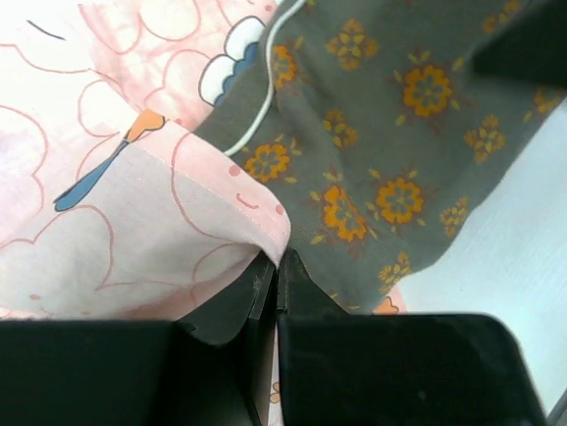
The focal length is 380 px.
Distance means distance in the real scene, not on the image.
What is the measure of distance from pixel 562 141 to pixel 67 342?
326 millimetres

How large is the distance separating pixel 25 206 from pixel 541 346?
0.364 m

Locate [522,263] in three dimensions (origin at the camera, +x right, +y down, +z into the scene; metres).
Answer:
(0.179, 0.038, 0.281)

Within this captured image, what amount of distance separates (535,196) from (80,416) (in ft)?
1.032

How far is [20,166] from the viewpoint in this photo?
0.601 ft

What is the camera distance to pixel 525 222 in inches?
10.80

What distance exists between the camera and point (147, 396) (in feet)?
0.101

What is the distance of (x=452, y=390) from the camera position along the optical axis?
0.030 meters

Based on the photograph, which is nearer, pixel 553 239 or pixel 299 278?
pixel 299 278

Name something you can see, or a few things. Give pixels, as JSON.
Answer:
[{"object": "pink pillowcase", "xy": [116, 218]}, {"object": "pillow", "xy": [400, 139]}]

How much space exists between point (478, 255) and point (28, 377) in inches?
11.49

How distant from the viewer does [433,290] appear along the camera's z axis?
273mm

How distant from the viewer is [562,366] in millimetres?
303

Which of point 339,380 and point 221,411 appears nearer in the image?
point 339,380

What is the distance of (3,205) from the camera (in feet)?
0.600

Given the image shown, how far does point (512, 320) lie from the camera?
0.288 m

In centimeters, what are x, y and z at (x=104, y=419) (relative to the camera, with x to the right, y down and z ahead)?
(-1.4, 1.6, 3.0)

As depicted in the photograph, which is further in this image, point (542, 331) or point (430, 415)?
point (542, 331)
